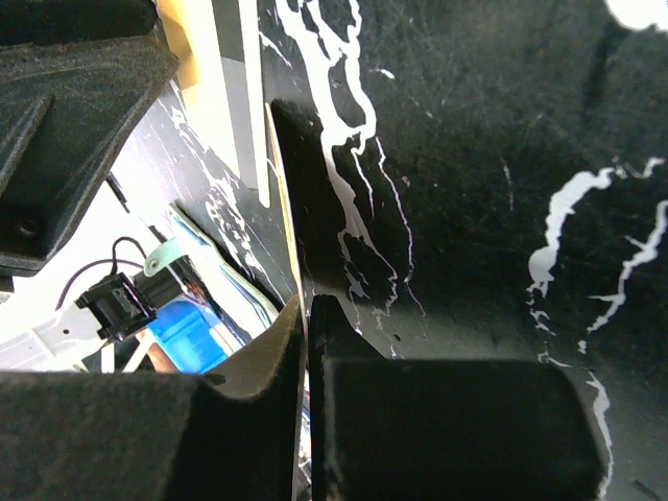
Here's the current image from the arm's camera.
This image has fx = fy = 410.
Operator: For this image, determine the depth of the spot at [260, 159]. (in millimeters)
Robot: Close to 135 mm.
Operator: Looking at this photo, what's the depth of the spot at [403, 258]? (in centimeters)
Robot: Close to 10.0 cm.
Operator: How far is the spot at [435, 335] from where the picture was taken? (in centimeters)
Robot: That's 11.0 cm.
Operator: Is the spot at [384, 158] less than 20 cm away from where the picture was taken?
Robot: Yes
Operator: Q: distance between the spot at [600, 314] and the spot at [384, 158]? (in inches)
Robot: roughly 1.8 in
